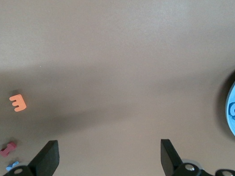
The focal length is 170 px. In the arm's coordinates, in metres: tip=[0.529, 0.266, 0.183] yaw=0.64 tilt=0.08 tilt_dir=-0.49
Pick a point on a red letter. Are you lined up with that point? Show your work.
Red letter: at (8, 149)
Spot straight below the gripper: (111, 92)
Offset right in the image ≈ -0.210 m
Offset up in the image ≈ -0.111 m
Image right, in the arm's axes = (cos(yaw), sin(yaw)) = (cos(0.64), sin(0.64)) = (0.802, 0.597)
Image up, in the arm's axes = (-sin(yaw), cos(yaw)) = (-0.597, 0.802)
Move = offset right * image right + offset up * image up = -0.210 * (0.802, 0.597) + (-0.111) * (-0.597, 0.802) = (-0.102, -0.214) m
Target = tip + move = (0.529, 0.266) + (-0.102, -0.214) = (0.427, 0.052) m
Distance to move = sqrt((-0.102)^2 + (-0.214)^2) = 0.237 m
Lined up (within 0.02 m)? 0.237 >= 0.02, so no
